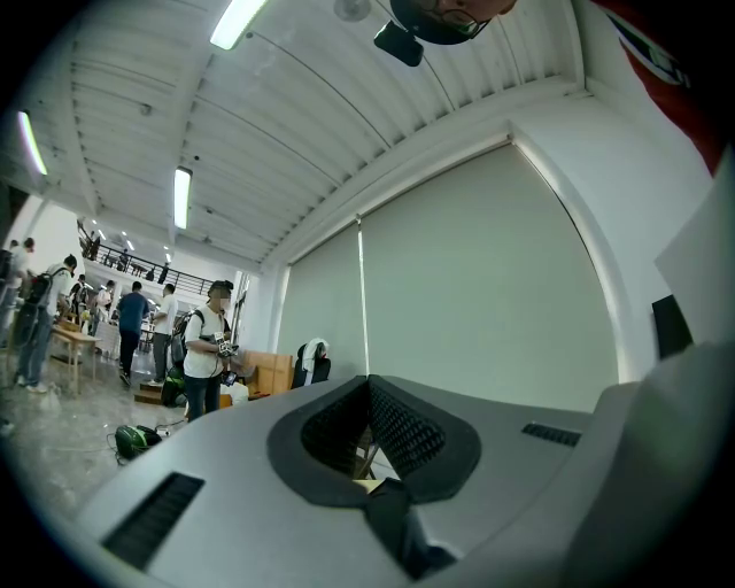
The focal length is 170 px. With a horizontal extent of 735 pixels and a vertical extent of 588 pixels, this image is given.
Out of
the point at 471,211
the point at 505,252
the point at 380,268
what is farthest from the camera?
the point at 380,268

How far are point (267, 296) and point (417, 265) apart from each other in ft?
8.59

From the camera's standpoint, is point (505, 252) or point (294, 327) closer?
point (505, 252)

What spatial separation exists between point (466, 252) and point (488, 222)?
307 millimetres

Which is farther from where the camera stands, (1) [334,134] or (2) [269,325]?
(2) [269,325]

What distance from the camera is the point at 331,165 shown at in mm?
1687

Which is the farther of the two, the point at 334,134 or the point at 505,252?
the point at 334,134

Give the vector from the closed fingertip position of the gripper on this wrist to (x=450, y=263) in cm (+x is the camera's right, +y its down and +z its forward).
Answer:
(64.3, -28.9, 117.7)

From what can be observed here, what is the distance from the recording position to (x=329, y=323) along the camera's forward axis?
1993mm

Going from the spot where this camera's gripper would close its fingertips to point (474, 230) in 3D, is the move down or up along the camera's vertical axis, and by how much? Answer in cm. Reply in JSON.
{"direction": "up", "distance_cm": 55.4}

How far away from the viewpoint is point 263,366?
2168 millimetres

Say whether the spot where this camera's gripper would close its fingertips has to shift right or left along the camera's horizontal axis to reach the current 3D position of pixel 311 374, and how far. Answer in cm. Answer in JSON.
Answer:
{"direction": "left", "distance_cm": 48.7}

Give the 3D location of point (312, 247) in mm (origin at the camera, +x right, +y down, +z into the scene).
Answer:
(-853, -705, 2548)

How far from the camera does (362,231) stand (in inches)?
79.40

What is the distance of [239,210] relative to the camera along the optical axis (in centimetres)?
207.1

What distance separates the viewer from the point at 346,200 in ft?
6.35

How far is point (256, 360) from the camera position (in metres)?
2.36

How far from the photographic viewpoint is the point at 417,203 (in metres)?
1.61

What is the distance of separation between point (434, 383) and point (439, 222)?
133.3 centimetres

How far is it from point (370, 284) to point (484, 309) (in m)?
1.05

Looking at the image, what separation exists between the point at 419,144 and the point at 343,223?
127.3 cm

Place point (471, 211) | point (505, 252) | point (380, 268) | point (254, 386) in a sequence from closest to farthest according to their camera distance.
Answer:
point (505, 252) < point (471, 211) < point (380, 268) < point (254, 386)

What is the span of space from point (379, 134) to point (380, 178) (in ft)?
1.50

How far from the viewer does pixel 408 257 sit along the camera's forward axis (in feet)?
5.06

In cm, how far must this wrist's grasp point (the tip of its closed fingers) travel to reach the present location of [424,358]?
128.9

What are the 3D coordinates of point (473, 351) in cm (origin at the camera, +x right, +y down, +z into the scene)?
(71.3, 39.9, 103.8)

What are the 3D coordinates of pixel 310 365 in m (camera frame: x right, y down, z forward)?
(-0.495, 0.623, 1.381)
